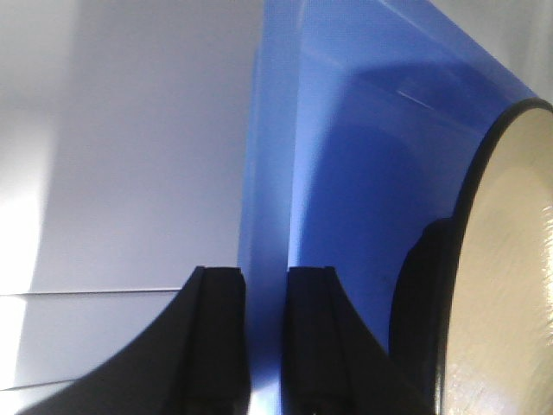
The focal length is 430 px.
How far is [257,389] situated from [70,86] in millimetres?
157

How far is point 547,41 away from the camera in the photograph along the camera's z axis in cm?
52.8

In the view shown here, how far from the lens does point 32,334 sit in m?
0.188

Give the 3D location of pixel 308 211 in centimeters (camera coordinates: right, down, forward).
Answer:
(1.9, 1.0, 19.5)

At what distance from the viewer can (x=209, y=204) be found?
0.239 m

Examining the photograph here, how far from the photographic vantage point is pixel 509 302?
0.674ft

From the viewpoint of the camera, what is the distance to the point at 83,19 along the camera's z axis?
0.615 ft

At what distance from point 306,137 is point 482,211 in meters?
0.080

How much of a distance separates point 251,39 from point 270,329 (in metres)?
0.191

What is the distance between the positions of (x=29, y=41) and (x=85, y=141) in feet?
0.150

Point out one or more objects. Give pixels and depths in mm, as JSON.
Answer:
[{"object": "disk", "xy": [510, 258], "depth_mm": 204}]

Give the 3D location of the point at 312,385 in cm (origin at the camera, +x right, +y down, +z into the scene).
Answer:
(0.7, 3.0, 6.4)

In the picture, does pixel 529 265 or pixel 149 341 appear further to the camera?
pixel 529 265

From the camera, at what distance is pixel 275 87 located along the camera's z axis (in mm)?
110

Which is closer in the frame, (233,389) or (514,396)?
(233,389)

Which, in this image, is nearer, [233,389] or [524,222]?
[233,389]

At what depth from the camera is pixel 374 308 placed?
0.709 feet

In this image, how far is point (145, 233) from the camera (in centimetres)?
21.7
